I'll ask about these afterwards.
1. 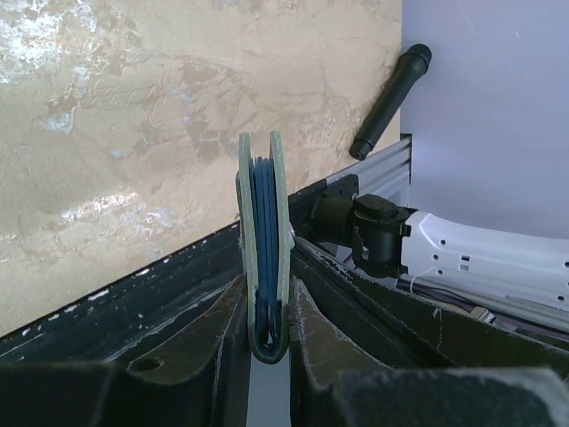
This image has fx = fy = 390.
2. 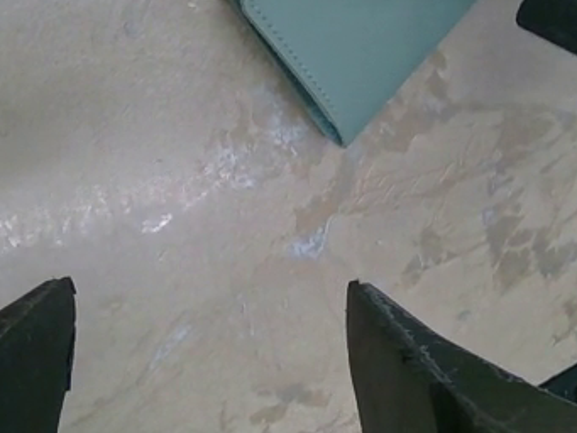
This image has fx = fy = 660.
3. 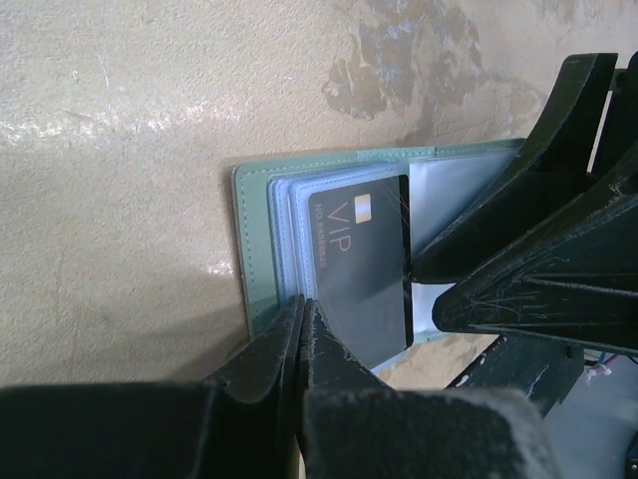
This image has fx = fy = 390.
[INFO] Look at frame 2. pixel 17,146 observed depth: 0.201 meters
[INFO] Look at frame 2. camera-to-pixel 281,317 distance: 0.281 meters
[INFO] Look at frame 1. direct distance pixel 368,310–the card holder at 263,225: 0.054 meters
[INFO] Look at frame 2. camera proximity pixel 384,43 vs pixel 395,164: Pixel 384,43
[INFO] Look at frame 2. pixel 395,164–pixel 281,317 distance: 0.083 meters
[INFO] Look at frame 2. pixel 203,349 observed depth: 0.263 meters
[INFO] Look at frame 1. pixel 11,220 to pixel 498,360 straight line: 0.310 meters
